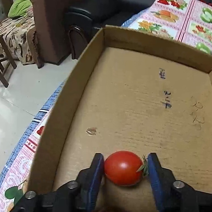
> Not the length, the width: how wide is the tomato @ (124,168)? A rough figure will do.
3 cm
